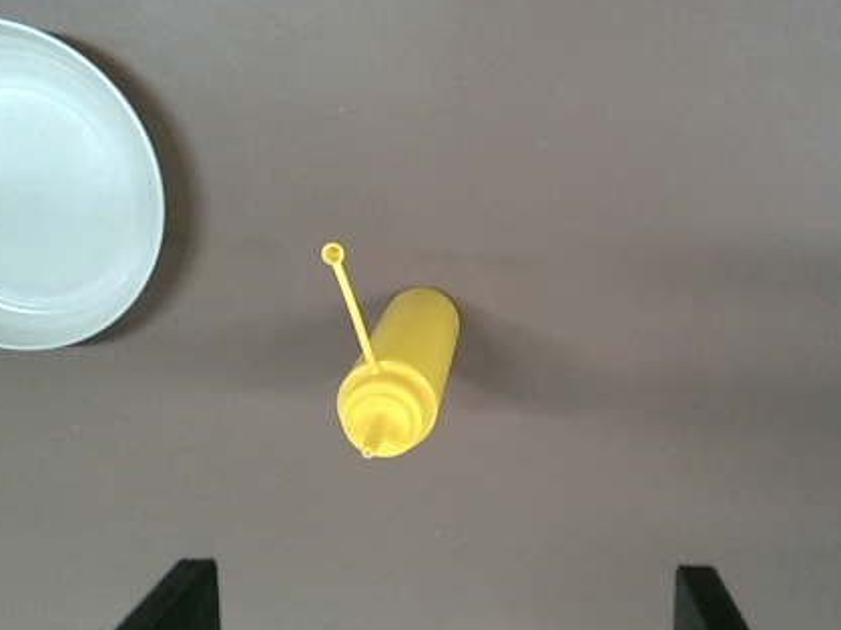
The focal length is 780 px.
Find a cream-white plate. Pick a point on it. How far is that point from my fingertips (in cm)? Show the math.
Where the fingertips would meet: at (453, 583), depth ≈ 16.4 cm
Cream-white plate: at (11, 197), depth ≈ 47.9 cm
Forward = object depth − fingertip depth = 47.9 − 16.4 = 31.5 cm
Right of the fingertips ≈ -29.6 cm
Down from the fingertips ≈ -12.4 cm
Straight-line distance = √(forward² + right² + down²) = √(31.5² + (-29.6)² + (-12.4)²) = 45.0 cm
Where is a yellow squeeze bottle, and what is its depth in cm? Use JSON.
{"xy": [390, 396], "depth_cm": 35.4}
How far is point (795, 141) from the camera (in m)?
0.465
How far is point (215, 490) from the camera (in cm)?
53.7
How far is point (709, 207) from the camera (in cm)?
47.6
